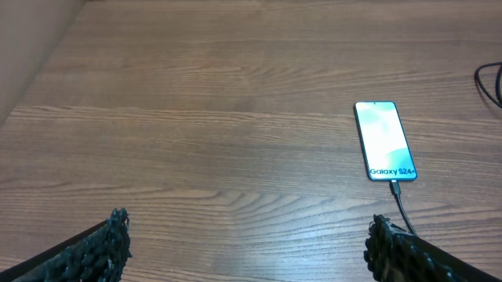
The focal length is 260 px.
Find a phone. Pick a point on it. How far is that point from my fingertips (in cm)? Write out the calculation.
Where the fingertips would meet: pixel (249, 231), depth ≈ 9.5 cm
Phone: pixel (386, 149), depth ≈ 43.2 cm
Ahead = object depth - fingertip depth = 43.2 - 9.5 = 33.7 cm
Right of the fingertips ≈ 23.0 cm
Down from the fingertips ≈ -2.0 cm
Distance = sqrt(ahead^2 + right^2 + down^2) = sqrt(33.7^2 + 23.0^2 + (-2.0)^2) = 40.8 cm
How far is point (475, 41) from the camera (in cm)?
56.4
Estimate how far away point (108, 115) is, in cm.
50.7
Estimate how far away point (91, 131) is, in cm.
49.0
